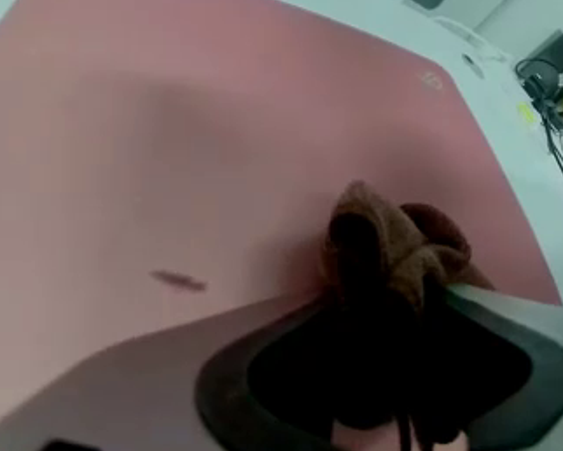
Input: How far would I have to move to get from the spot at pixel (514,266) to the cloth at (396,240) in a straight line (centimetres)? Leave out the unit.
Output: 19.1
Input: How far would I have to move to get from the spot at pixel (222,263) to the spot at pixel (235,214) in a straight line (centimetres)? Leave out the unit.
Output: 2.3
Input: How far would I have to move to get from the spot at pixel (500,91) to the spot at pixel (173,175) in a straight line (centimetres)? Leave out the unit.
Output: 58.0
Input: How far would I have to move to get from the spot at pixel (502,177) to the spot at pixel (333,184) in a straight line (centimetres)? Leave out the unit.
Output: 22.6
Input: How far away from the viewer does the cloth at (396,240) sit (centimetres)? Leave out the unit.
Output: 8.5
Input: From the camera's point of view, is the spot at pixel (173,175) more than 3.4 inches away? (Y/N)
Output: Y
